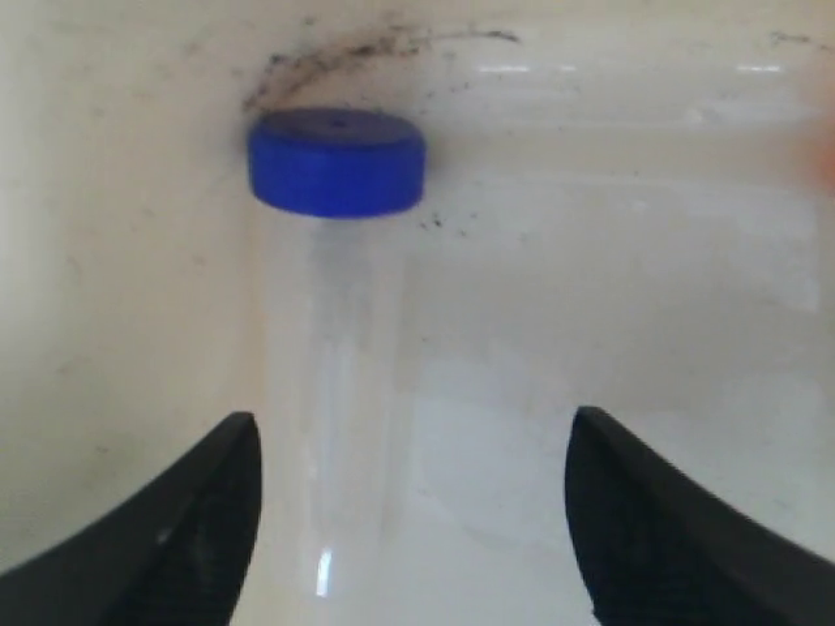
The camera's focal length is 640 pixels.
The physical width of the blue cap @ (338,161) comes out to 3.2 centimetres.
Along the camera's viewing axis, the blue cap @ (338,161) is 11.0 centimetres out.
